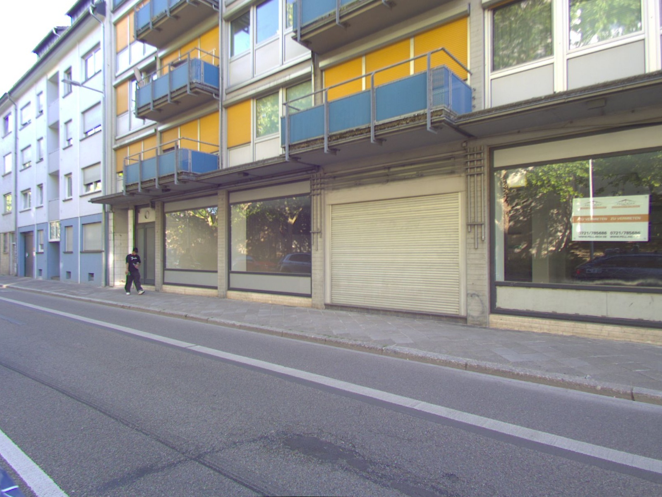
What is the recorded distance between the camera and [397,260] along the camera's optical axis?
9278mm

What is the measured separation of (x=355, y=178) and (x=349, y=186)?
8.9 inches

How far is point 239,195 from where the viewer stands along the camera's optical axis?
12.6m

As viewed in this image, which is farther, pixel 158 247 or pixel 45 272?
pixel 45 272

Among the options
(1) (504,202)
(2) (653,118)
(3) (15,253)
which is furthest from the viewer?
(3) (15,253)

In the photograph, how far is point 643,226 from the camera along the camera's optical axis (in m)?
6.75

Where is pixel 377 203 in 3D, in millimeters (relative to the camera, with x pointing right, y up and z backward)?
(1043, 986, -9537)

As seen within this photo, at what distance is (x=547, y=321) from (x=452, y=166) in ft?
10.9

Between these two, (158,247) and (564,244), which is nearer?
(564,244)

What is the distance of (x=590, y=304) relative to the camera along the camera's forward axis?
7.08m

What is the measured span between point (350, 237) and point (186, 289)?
23.8 ft

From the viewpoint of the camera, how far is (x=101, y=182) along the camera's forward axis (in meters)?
18.6

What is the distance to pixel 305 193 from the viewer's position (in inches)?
434

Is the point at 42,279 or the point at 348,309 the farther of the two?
the point at 42,279

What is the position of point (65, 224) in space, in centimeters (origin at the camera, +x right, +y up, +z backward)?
(-1454, 129, -2166)

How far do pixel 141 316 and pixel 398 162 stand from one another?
24.7 feet

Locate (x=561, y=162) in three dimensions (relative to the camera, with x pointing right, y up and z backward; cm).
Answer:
(404, 146, -754)

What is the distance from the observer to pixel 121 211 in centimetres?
1810

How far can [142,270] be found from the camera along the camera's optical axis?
52.9 feet

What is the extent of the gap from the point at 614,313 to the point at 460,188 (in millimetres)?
3262

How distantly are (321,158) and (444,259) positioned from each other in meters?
3.54

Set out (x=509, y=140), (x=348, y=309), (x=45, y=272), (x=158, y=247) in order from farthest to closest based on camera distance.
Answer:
(x=45, y=272) > (x=158, y=247) > (x=348, y=309) > (x=509, y=140)

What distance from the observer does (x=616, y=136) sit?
6.87 meters
